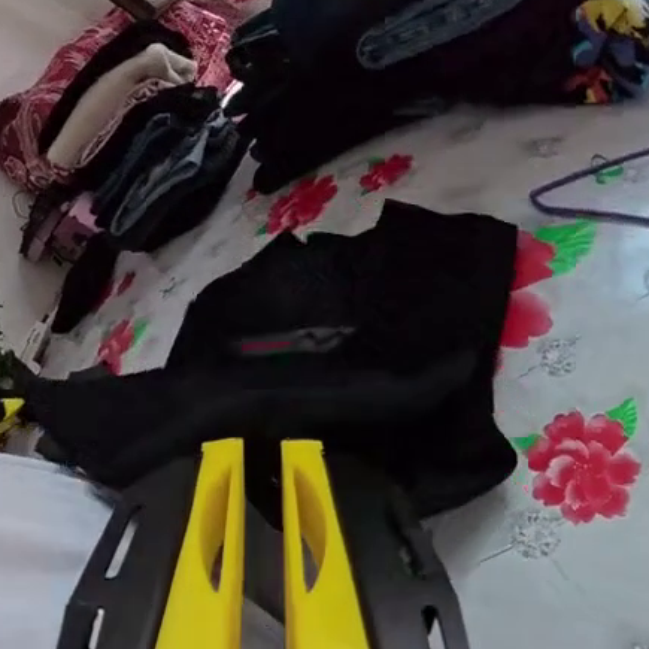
Give me the range from the camera to the surface at [321, 172].
(a) 16.7 cm
(b) 45.5 cm
(c) 27.5 cm
(d) 75.1 cm
(d) 75.1 cm
What's the range from the camera to the surface at [242, 257]?
(a) 38.5 cm
(b) 75.0 cm
(b) 75.0 cm
What's the depth to the surface at [443, 115]?
(a) 30.0 cm
(b) 63.4 cm
(b) 63.4 cm
Report the point-to-point distance between the surface at [522, 229] and the surface at [446, 215].
(a) 4.1 cm
(b) 9.0 cm
(c) 2.7 cm
(d) 6.0 cm
(b) 9.0 cm
What's the 3D distance the surface at [554, 246] to the surface at [543, 479]?
(a) 10.6 cm
(b) 7.2 cm
(c) 22.7 cm
(d) 15.5 cm
(c) 22.7 cm
